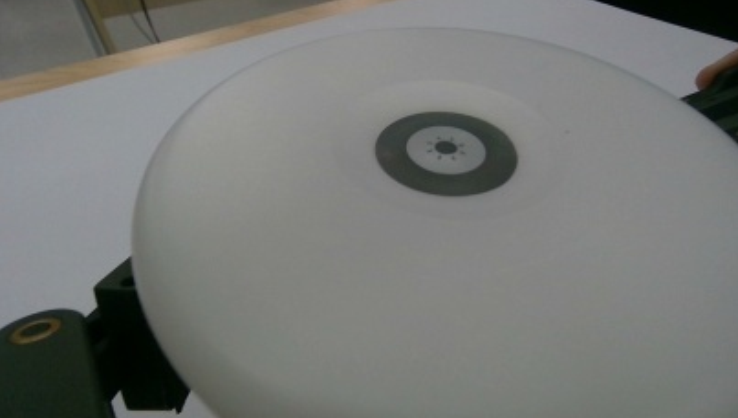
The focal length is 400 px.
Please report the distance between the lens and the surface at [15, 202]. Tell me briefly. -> Along the camera's viewing axis, the surface at [15, 202] is 8.5in out.
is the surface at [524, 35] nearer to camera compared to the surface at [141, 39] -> Yes
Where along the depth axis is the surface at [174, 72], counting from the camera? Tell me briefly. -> The z-distance from the camera to the surface at [174, 72] is 12.6in.
